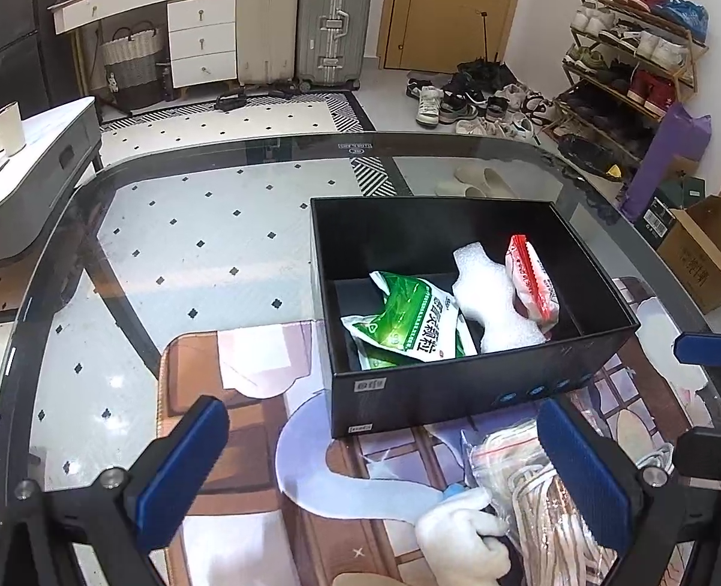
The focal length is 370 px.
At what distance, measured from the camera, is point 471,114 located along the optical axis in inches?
61.86

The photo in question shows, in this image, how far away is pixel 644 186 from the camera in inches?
43.65

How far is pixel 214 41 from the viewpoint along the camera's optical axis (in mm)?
1382

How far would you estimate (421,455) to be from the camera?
0.620 ft

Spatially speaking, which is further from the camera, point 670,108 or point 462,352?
point 670,108

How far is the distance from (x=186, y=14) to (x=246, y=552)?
6.455ft

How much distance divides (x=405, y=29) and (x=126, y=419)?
250.5 centimetres

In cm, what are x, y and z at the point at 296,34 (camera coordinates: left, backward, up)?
(33.8, -146.7, 126.3)

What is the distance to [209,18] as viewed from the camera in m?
1.28

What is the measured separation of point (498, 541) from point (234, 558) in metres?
0.13

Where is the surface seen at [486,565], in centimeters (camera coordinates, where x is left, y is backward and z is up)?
(-5.3, -12.3, -12.1)

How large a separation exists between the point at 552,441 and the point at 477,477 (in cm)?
8.1

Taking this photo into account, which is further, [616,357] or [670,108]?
[670,108]

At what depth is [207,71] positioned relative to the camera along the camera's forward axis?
1.50 m

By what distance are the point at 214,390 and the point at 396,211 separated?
157 millimetres

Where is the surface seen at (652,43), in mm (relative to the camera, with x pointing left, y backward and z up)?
(-1133, -843, 996)

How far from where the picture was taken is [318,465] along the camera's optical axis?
0.18 meters

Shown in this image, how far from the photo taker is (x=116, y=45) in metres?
1.24

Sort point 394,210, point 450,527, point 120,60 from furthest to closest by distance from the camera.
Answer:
point 120,60, point 394,210, point 450,527

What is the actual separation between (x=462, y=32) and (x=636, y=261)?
2.34 metres

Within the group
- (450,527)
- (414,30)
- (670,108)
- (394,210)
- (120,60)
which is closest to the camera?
(450,527)

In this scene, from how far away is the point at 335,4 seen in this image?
1.35 metres

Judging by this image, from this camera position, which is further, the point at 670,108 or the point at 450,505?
the point at 670,108
